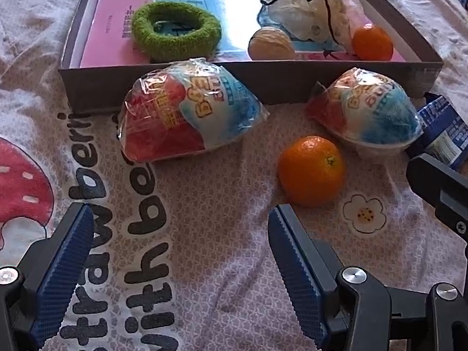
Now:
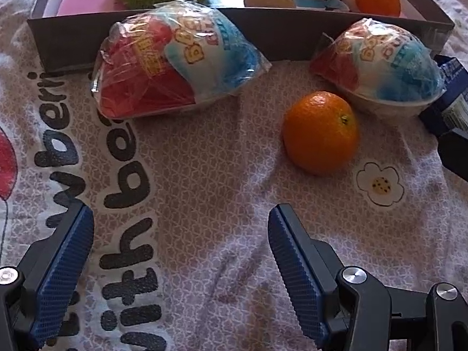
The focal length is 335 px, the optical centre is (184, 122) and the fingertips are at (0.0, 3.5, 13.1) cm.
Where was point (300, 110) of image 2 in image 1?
[292, 154]
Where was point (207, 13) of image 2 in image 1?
[214, 71]
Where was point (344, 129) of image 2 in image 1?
[329, 169]
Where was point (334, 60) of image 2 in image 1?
[326, 107]
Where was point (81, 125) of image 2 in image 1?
[108, 164]
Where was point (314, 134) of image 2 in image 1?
[304, 174]
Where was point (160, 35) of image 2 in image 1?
[175, 93]
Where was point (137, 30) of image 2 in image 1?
[156, 88]
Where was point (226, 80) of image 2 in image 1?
[231, 129]
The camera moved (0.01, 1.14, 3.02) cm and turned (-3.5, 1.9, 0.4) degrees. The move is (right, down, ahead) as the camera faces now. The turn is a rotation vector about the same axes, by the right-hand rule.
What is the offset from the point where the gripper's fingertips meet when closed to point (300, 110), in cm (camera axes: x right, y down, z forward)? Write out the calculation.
Same point in image 1: (292, 154)
Lens distortion: small
With the camera's turn undone = (292, 154) rotated by (3.5, -1.9, -0.4) degrees = (280, 133)
Shift in y = 133 - 110 = 23 px
Pixels from centre = 133 - 122 = 11 px
Depth = (focal length * move down - pixels from centre * move ahead) / shift = (335 * 1.14 - 11 * 3.02) / 23 = (381.9 - 33.22) / 23 = 348.68 / 23 = 15.2 cm
Right of the camera ~ 5.5 cm
Down from the camera ~ -0.5 cm
Offset = (right, down, depth) - fingertips = (5.5, -0.5, 15.2) - (0.0, 3.5, 13.1) = (5.5, -4.0, 2.1) cm
Between the fingers? no
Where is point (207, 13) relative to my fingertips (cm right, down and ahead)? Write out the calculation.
Same point in image 1: (214, 71)
Lens distortion: too large to triangulate
Estimated depth ~ 14.3 cm
Right of the camera = (x - centre x) * depth / focal length = (207 - 184) * 14.3 / 335 = 1.0 cm
Down from the camera = (y - centre y) * depth / focal length = (13 - 122) * 14.3 / 335 = -4.7 cm
Offset = (right, down, depth) - fingertips = (1.0, -4.7, 14.3) - (0.0, 3.5, 13.1) = (1.0, -8.2, 1.2) cm
Between the fingers? no
